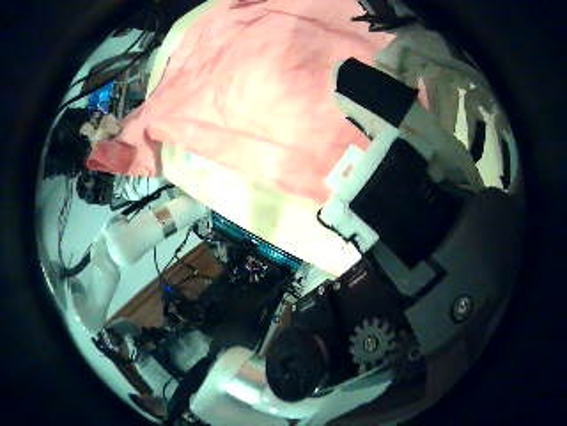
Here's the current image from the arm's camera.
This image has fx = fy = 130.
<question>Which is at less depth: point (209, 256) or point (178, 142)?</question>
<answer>Point (178, 142)</answer>
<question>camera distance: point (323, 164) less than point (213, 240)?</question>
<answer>Yes</answer>
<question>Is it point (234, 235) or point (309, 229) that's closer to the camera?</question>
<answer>Point (309, 229)</answer>
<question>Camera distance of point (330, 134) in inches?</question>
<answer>6.2 inches</answer>
